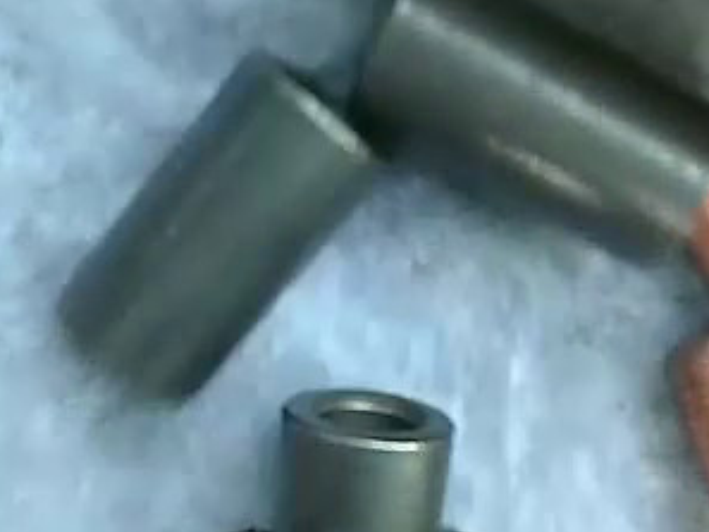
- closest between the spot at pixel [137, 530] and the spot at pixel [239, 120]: spot at pixel [239, 120]
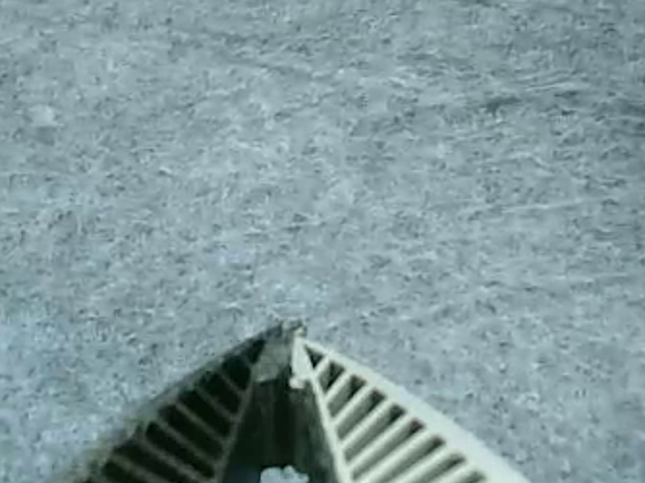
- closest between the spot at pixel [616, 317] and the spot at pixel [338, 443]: spot at pixel [338, 443]
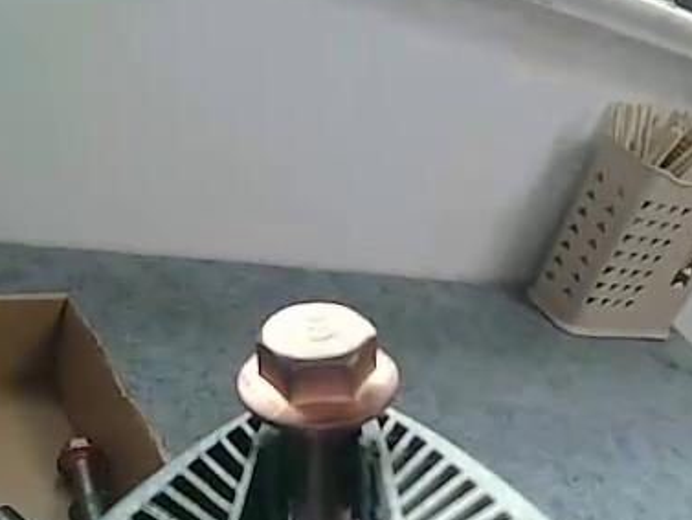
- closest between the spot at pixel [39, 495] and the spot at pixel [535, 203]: spot at pixel [39, 495]
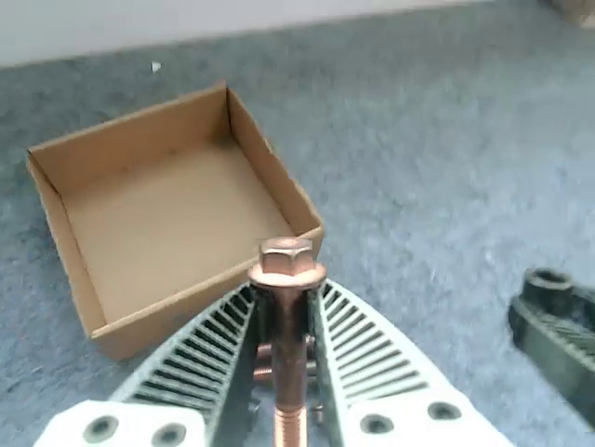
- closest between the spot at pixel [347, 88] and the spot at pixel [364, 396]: spot at pixel [364, 396]
